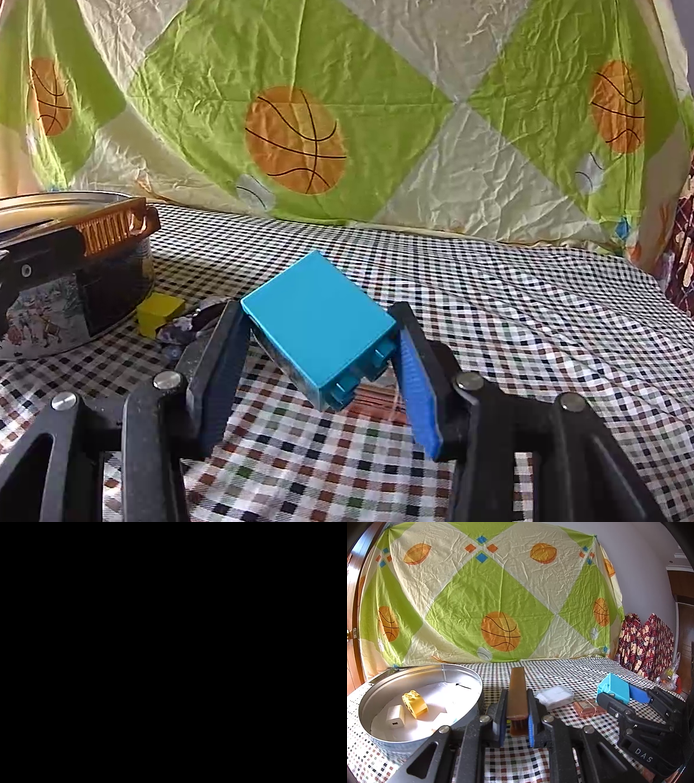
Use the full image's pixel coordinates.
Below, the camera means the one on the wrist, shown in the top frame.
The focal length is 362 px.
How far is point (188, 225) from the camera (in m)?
0.509
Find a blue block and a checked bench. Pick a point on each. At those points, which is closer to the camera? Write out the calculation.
Blue block: pixel (320, 332), depth ≈ 10.0 cm
Checked bench: pixel (546, 341), depth ≈ 25.3 cm
Comparison: 10.0 < 25.3
Answer: blue block
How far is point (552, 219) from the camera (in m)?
0.494
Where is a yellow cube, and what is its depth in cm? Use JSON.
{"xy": [158, 313], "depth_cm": 23.6}
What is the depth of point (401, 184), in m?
0.525
